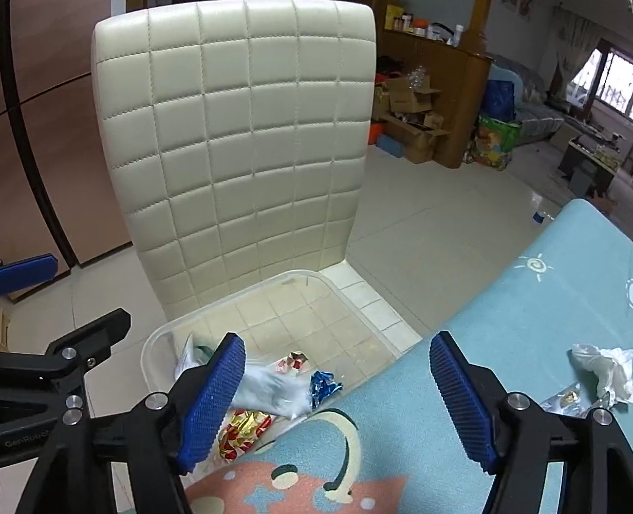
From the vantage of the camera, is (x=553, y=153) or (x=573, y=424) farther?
(x=553, y=153)

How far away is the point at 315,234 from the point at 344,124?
212 millimetres

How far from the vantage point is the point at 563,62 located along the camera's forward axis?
3.350m

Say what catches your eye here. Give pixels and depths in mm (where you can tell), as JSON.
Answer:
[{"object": "bin", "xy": [244, 291], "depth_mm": 408}, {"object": "foil packet", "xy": [564, 399], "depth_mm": 156}, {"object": "blue tablecloth", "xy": [492, 316], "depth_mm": 218}, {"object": "carton", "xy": [271, 392]}, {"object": "crumpled tissue", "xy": [606, 367]}]

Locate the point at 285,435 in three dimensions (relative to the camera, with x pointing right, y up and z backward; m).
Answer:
(-0.019, -0.103, -0.162)

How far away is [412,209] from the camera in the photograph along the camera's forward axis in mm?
1669

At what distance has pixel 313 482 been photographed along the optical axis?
13.2 cm

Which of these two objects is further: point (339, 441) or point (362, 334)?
point (362, 334)

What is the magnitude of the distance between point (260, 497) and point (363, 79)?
1.621ft

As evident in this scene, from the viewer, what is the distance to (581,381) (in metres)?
0.169

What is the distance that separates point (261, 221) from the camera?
1.643 feet

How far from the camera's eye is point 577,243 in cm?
30.1

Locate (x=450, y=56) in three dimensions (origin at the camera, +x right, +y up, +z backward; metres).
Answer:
(0.873, 1.354, -1.669)

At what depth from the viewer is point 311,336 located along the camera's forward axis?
0.508 meters

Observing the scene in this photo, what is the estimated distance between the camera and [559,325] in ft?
0.688

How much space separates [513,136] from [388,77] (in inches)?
43.93

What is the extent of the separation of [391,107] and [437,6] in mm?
1024

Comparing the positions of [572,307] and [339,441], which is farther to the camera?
[572,307]
